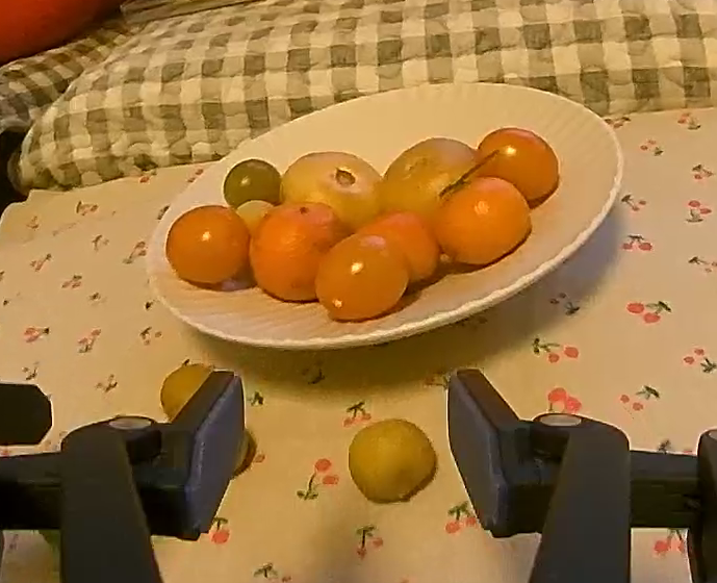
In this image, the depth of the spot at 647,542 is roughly 20.9 centimetres.
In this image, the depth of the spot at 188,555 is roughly 24.8 centimetres.
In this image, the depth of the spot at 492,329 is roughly 30.2 centimetres.
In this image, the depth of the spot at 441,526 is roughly 23.4 centimetres.
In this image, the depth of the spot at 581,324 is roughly 29.5 centimetres.
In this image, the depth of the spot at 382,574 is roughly 22.6 centimetres.
